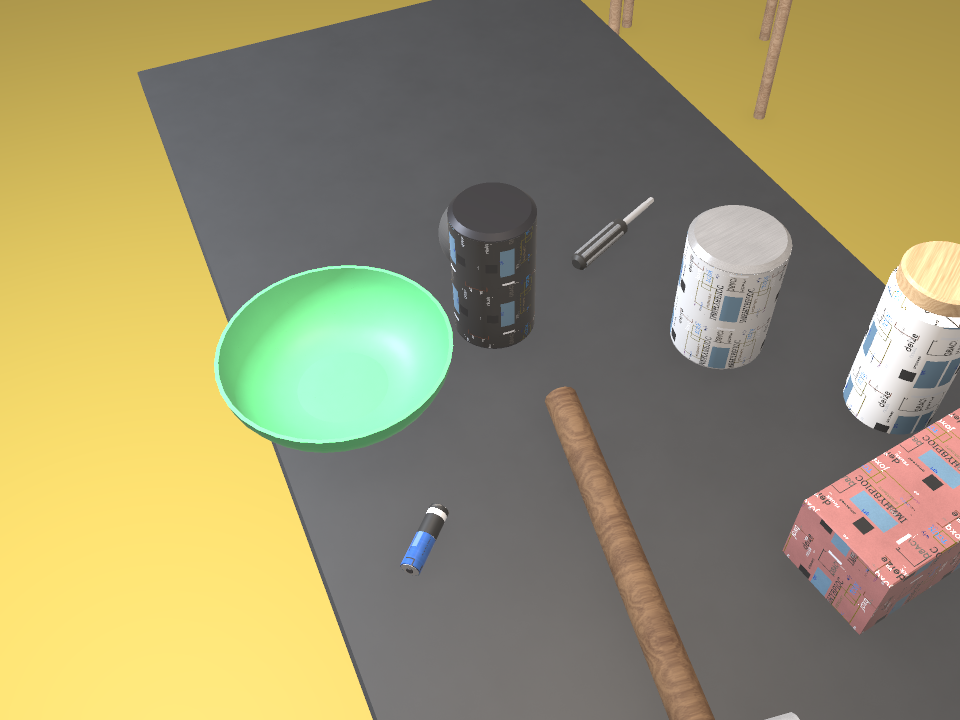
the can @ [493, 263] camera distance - 26.4 inches
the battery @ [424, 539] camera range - 24.3 inches
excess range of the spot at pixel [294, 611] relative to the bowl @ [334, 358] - 28.6 inches
